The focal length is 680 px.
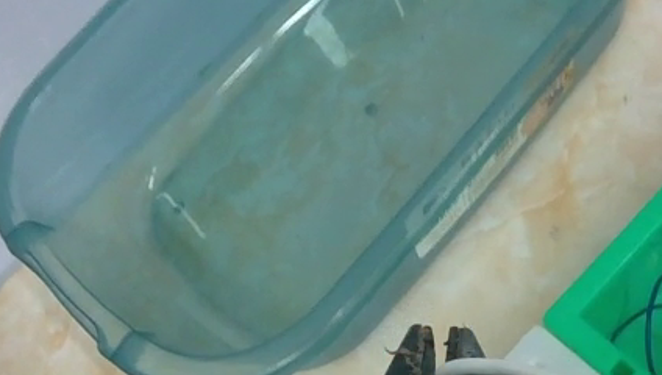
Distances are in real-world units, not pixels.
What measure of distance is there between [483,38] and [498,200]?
0.374 feet

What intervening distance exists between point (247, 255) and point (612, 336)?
0.740 feet

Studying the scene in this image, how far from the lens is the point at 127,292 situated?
36.0 centimetres

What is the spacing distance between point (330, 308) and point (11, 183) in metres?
0.208

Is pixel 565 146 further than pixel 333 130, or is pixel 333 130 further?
pixel 333 130

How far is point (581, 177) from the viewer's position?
34.1 centimetres

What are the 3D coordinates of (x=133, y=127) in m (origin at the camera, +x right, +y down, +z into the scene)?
(-0.119, -0.036, 0.448)

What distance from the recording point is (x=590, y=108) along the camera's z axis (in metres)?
0.359

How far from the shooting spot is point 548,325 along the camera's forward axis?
231mm

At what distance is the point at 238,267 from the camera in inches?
15.78

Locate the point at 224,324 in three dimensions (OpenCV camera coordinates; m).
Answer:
(-0.058, 0.076, 0.383)

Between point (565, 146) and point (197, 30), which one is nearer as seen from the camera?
point (565, 146)

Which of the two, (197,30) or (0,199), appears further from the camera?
(197,30)

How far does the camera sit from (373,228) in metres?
0.376

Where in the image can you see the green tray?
(645, 236)

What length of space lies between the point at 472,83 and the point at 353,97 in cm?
7.5

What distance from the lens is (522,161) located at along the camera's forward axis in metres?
0.360

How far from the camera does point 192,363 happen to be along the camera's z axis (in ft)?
0.931
